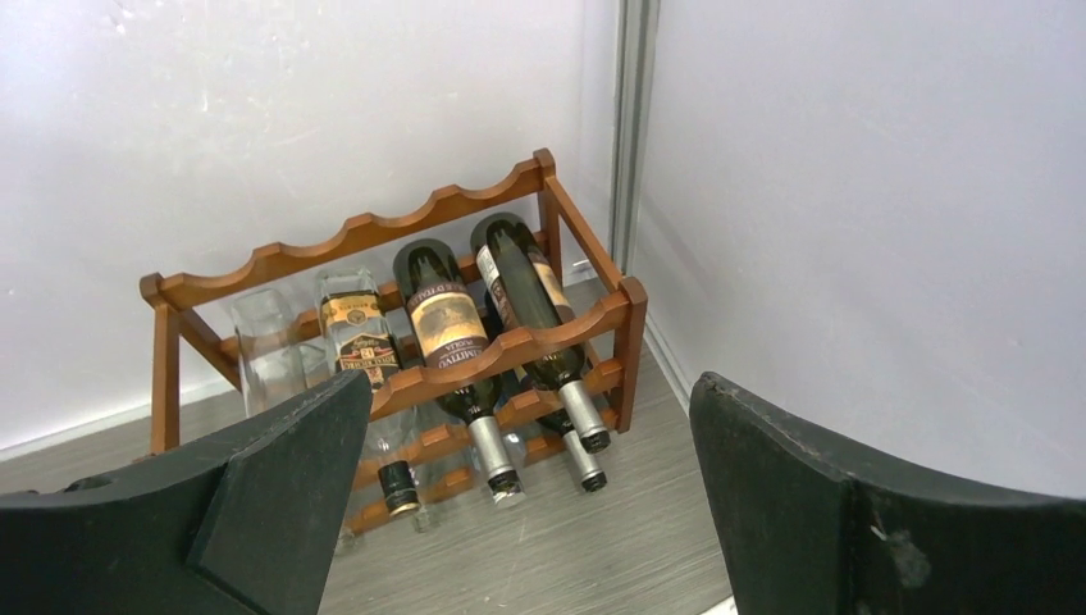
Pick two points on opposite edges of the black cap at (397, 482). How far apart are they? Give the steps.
Physical span ≈ 4.6 cm
Opposite edges: (392, 464), (405, 512)
Span in pixels = sqrt((405 - 392)^2 + (512 - 464)^2) = 50 px
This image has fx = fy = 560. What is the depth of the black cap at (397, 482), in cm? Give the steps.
Distance from the camera = focal length * physical span / span in pixels = 560 * 4.6 / 50 = 51.5 cm
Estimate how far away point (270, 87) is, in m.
0.517
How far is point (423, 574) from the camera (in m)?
0.606
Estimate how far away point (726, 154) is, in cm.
51.1
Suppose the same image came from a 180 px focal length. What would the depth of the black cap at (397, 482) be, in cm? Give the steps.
Distance from the camera = focal length * physical span / span in pixels = 180 * 4.6 / 50 = 16.6 cm
